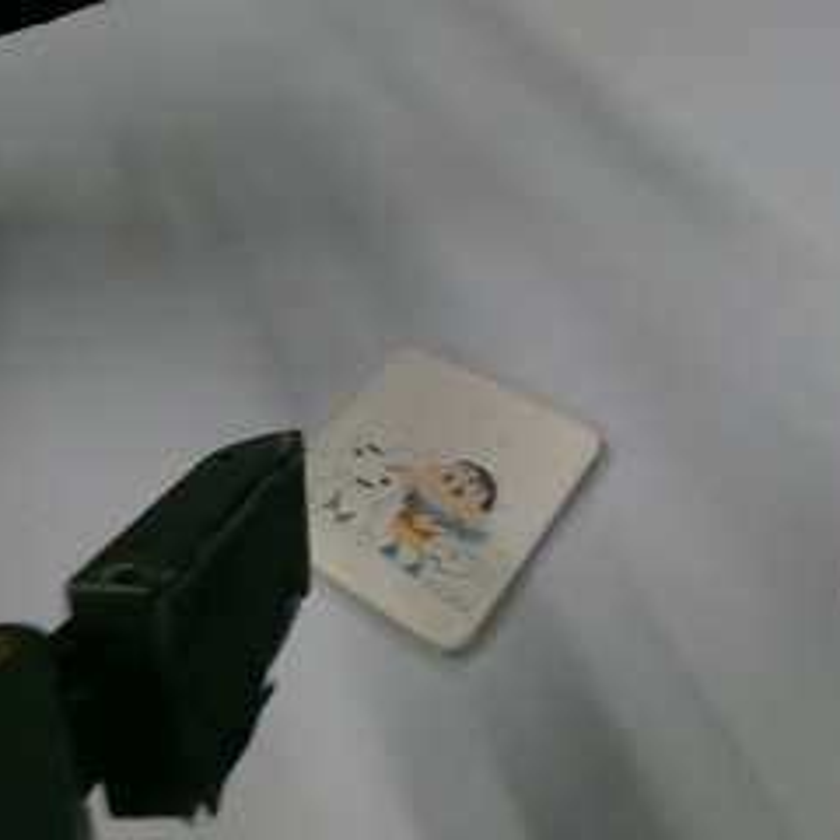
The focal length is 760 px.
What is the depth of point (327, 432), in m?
0.182
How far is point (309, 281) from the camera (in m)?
0.213
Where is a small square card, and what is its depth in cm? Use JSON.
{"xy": [446, 463], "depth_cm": 17.2}
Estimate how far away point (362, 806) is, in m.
0.133
